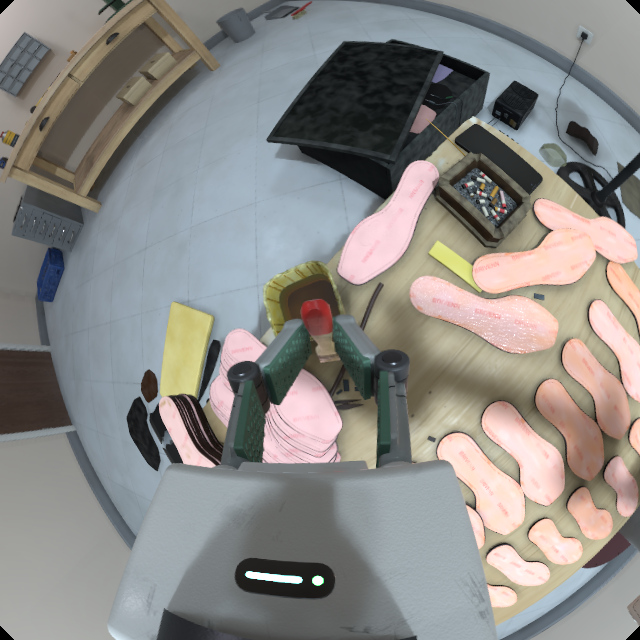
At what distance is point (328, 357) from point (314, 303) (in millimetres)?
127

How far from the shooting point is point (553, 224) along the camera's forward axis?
296 mm

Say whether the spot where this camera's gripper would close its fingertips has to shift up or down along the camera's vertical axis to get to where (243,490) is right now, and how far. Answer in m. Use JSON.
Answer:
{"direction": "down", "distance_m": 0.026}

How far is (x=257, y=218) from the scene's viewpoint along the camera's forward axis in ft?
3.049

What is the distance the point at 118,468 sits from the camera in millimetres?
1106

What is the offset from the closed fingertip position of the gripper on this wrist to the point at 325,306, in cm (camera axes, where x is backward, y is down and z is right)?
(3.1, -2.0, 0.2)

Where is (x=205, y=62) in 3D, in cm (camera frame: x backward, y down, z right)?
(-112.8, -182.2, -81.0)

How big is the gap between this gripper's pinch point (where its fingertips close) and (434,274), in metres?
0.273

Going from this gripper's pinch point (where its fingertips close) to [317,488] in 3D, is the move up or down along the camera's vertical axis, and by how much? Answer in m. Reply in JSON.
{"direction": "down", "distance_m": 0.024}

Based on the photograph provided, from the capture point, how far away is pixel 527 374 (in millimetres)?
304

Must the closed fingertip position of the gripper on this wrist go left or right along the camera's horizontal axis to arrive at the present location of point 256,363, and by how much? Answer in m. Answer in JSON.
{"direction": "left", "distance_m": 0.031}

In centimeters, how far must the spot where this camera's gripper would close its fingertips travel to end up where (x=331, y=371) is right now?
24.3

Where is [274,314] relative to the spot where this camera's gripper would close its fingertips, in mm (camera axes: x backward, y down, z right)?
(-206, -21, -63)

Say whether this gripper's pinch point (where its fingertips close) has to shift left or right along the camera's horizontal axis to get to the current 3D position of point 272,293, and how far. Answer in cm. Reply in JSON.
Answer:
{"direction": "left", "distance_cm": 6.8}

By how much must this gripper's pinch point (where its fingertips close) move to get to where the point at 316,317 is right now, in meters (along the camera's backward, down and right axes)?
(0.027, -0.014, -0.002)

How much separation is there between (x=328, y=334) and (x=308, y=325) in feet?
0.087

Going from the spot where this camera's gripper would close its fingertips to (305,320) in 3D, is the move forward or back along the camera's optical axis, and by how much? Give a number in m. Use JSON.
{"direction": "back", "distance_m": 0.024}

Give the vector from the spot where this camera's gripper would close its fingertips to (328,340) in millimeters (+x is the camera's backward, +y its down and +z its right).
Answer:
(-24, 1, 5)

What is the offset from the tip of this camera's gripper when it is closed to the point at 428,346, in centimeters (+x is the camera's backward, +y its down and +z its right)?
(-19.7, 2.4, 15.2)
